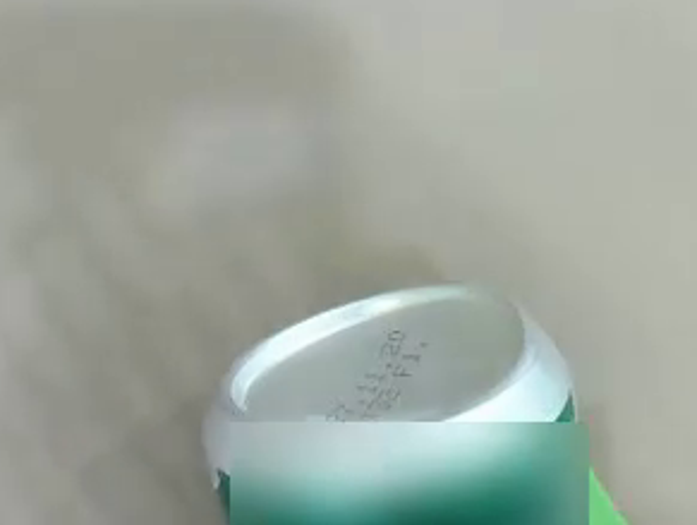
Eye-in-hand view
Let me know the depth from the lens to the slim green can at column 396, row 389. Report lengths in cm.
roughly 12.2 cm
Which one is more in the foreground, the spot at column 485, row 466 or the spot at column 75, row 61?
the spot at column 485, row 466
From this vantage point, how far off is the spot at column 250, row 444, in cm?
roughly 11.3 cm
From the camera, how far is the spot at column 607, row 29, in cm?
roughly 17.5 cm
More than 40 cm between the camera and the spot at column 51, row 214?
nope
